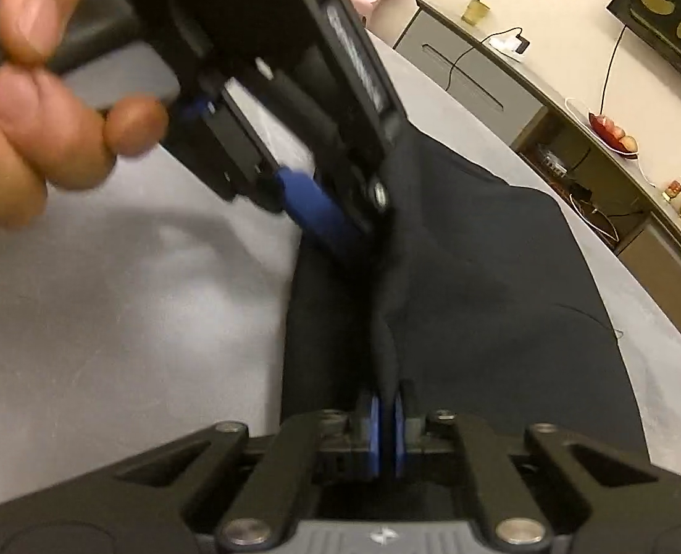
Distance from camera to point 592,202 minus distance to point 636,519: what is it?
Point 592,202 is 149.8 cm farther back.
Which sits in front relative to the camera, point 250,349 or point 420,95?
point 250,349
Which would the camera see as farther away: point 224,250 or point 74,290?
Farther: point 224,250
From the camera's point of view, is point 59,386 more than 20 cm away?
no
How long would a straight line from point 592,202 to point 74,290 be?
They're about 175.3 cm apart.
